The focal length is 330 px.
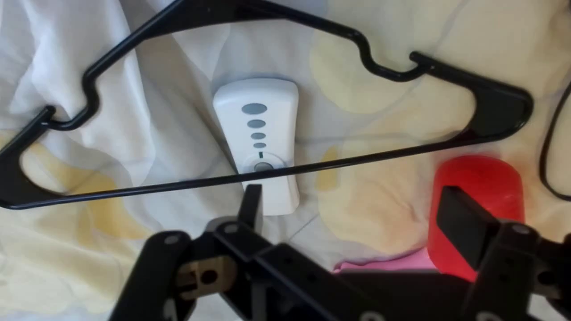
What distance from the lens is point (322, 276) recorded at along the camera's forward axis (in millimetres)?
84

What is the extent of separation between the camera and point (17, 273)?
0.35m

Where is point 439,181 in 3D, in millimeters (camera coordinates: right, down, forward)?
(118, 15, 255)

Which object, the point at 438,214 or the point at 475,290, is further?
the point at 438,214

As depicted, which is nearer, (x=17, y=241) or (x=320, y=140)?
(x=320, y=140)

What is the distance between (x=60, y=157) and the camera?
24.0 centimetres

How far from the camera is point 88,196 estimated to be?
0.838ft

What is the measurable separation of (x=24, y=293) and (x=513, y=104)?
20.63 inches

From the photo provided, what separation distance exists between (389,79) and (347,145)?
68 millimetres

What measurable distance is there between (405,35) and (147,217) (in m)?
0.27

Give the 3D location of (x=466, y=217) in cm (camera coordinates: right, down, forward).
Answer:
(7.3, 2.3, 13.4)

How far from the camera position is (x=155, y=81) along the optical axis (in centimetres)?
22.6

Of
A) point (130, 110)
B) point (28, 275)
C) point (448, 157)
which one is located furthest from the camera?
point (28, 275)

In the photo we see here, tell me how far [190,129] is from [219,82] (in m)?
0.04

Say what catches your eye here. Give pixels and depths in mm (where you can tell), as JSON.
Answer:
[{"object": "remote", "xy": [277, 129], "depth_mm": 238}, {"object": "black hanger", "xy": [357, 161]}]

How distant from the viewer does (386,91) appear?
0.23 m

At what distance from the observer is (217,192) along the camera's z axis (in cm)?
28.4

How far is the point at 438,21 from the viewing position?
0.647ft
